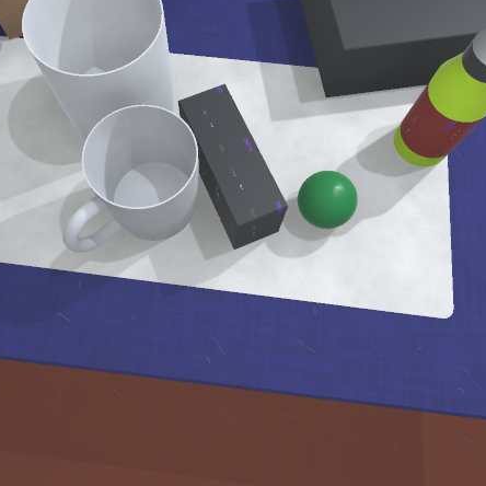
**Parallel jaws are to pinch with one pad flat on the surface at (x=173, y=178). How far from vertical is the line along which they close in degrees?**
0

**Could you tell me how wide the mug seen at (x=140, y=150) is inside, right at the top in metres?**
0.070

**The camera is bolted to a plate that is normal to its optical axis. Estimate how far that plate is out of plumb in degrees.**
73

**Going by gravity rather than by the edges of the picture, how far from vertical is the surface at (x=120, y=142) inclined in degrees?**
3

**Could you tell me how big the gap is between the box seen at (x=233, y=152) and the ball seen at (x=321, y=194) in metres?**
0.017

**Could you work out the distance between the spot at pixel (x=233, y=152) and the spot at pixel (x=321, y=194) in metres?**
0.067

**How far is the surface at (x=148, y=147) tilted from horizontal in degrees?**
85

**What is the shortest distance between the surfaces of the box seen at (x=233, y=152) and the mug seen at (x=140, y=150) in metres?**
0.005

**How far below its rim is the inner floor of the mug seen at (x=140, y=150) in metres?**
0.071

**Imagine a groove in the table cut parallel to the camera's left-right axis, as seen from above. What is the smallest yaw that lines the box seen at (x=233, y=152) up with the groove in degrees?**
66

